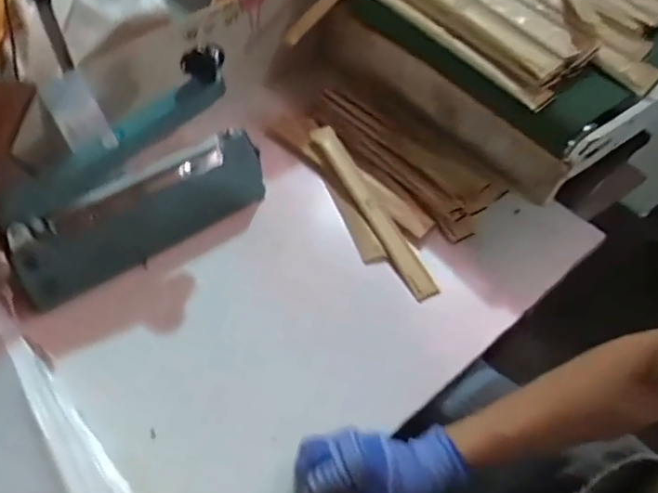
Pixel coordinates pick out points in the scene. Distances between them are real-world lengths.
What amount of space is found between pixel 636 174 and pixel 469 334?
568 mm

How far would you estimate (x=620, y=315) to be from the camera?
1.219 metres

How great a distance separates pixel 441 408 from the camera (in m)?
0.550

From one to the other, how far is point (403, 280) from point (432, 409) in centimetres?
15.4

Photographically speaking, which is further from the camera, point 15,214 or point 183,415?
point 183,415

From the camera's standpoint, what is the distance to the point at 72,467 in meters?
0.437

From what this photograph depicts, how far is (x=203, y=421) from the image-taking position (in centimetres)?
60.2

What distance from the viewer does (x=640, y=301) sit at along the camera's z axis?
119.5 centimetres

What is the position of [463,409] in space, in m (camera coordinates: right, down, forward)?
(0.138, 0.170, 0.552)

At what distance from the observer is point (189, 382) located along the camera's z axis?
60.4cm

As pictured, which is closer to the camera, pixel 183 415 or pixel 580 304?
pixel 183 415

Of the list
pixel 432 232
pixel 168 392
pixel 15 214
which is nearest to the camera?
pixel 15 214

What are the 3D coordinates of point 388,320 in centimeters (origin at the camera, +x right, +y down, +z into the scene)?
(6.9, 8.8, 62.7)

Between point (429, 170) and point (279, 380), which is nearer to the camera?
point (279, 380)

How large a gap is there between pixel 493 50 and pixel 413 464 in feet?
1.508

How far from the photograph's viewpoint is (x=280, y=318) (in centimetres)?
62.3

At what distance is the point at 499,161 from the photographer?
72.2 centimetres

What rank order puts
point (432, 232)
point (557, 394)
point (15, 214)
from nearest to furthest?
point (557, 394) → point (15, 214) → point (432, 232)

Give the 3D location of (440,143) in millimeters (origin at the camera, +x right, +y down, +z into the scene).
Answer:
(145, -133, 732)

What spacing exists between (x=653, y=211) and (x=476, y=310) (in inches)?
26.83

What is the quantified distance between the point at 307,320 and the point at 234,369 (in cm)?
10.4

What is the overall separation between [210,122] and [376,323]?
1.136 ft

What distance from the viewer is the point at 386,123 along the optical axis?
2.419ft
